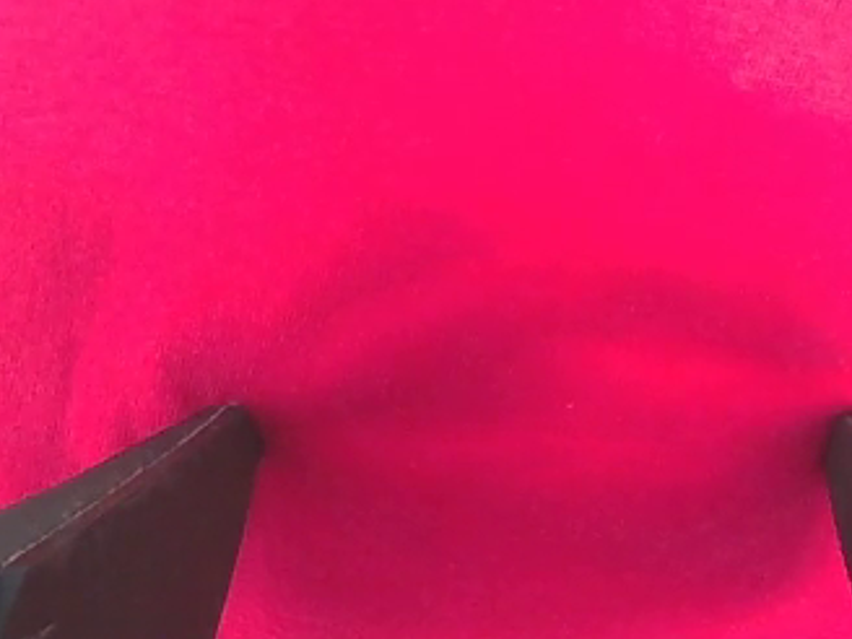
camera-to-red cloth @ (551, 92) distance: 13.8 cm
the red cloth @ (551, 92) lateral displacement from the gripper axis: Right by 0.3 cm
